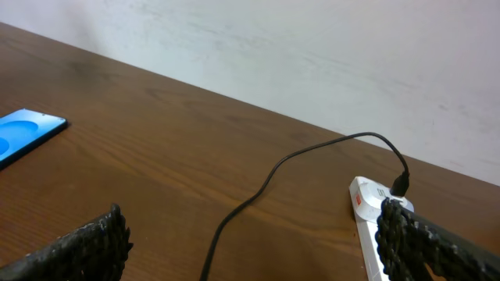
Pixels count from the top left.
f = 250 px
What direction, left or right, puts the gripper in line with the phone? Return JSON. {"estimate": "left"}
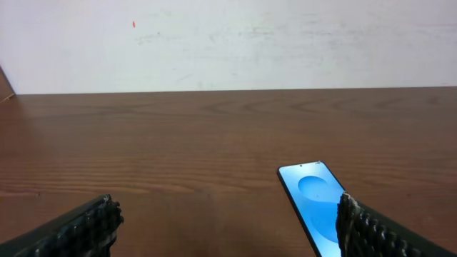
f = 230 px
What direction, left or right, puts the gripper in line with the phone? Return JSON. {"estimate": "right"}
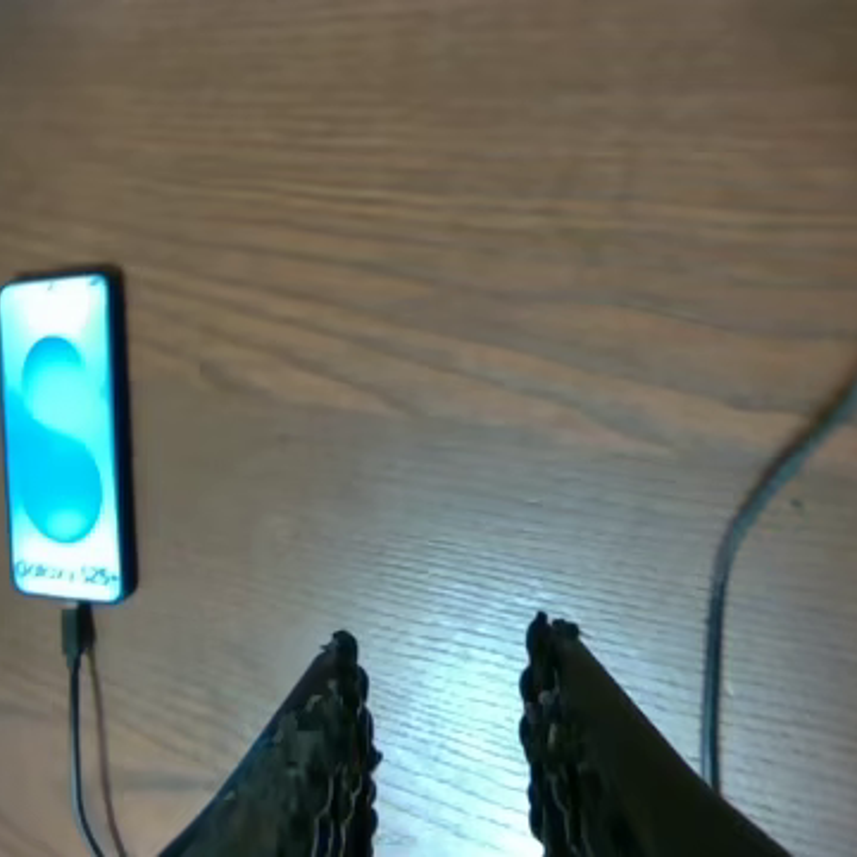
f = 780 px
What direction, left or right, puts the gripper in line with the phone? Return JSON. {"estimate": "left"}
